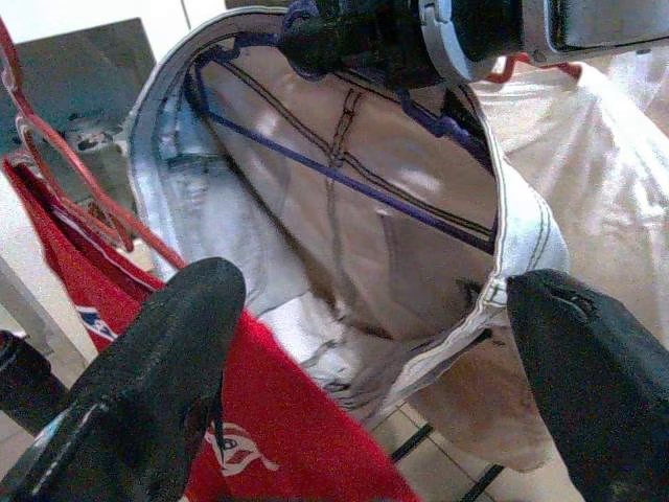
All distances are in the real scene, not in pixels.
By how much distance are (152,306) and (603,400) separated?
0.253 ft

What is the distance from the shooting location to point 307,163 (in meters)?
0.33

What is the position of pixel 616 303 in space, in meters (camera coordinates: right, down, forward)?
(0.049, 0.009, 0.074)

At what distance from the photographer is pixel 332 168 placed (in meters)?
0.32

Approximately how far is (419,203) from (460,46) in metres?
0.13

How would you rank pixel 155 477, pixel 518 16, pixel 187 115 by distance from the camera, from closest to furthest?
pixel 155 477, pixel 518 16, pixel 187 115

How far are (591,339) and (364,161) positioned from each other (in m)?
0.25

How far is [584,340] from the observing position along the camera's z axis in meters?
0.07

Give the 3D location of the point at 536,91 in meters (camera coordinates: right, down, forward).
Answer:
(0.170, -0.136, 0.364)

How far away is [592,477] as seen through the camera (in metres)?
0.07

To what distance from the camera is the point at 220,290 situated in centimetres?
8.7

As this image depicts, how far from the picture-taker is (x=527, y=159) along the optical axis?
1.250ft

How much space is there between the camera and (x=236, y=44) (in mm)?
285

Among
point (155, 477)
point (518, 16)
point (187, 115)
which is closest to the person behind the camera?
point (155, 477)

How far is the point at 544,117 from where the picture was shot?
37.3cm

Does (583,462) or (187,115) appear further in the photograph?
(187,115)

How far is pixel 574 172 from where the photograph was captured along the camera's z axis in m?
0.38

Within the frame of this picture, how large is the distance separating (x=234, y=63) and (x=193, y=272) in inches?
10.93

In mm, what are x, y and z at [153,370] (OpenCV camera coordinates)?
(-27, 18, 62)

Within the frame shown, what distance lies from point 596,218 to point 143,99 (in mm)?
395

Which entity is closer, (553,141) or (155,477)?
(155,477)

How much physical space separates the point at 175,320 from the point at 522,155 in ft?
1.24

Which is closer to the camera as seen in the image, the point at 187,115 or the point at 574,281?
the point at 574,281
